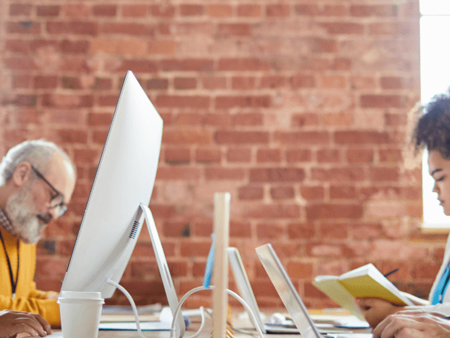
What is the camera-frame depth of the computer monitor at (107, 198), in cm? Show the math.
Edges: (133, 73), (68, 290)
Real size across the view ≈ 36.8 cm
Size in pixels = √((133 − 68)² + (290 − 73)²) = 227 px
Focal length ≈ 550 px
Distance = focal length × real size / size in pixels = 550 × 36.8 / 227 = 89.2 cm
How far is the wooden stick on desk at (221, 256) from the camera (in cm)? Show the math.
Edges: (221, 192), (219, 337)
Real size across the view ≈ 19.6 cm
Size in pixels = √((221 − 219)² + (337 − 192)²) = 145 px
Distance = focal length × real size / size in pixels = 550 × 19.6 / 145 = 74.3 cm
